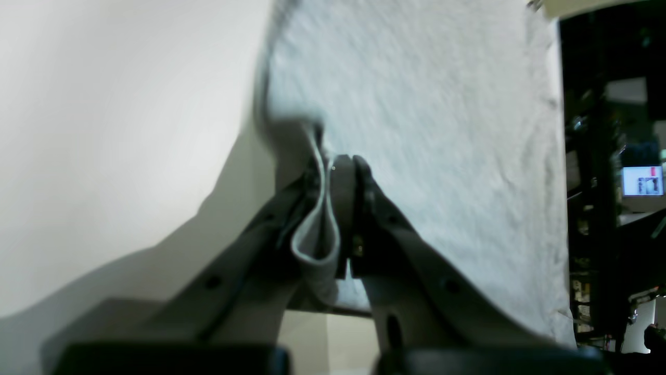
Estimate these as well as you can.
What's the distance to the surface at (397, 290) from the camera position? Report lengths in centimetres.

~8 cm.

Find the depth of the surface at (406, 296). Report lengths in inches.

~3 in.

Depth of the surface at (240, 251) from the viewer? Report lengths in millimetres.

~72 mm.

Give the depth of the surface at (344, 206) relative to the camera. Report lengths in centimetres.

~10 cm.

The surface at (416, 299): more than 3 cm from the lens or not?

Yes.

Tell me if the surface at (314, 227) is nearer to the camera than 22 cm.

Yes.

